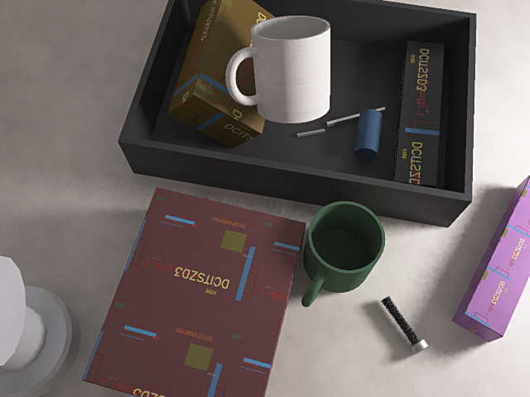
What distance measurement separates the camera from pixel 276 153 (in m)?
0.63

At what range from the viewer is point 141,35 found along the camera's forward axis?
71.2 cm

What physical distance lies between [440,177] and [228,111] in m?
0.27

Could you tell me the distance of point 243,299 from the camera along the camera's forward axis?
494 millimetres

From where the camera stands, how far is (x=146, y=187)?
61.4 cm

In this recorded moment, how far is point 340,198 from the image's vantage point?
0.58m

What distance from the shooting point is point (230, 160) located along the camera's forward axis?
545mm

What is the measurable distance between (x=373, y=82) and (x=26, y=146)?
45.1cm

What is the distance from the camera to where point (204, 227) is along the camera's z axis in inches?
20.65

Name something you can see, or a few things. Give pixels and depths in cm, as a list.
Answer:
- mug [286, 69]: 51.2 cm
- bolt [405, 327]: 53.4 cm

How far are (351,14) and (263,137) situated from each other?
0.20m

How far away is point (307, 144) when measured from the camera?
63.6 centimetres

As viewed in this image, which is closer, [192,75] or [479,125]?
[192,75]

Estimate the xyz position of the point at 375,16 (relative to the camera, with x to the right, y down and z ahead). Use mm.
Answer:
(142, -234, 655)

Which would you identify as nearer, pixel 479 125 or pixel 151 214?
pixel 151 214

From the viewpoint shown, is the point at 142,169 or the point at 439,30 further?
the point at 439,30

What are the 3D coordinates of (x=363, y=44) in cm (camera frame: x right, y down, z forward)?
(13.5, -21.3, 70.3)

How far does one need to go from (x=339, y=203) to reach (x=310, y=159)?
0.12 metres
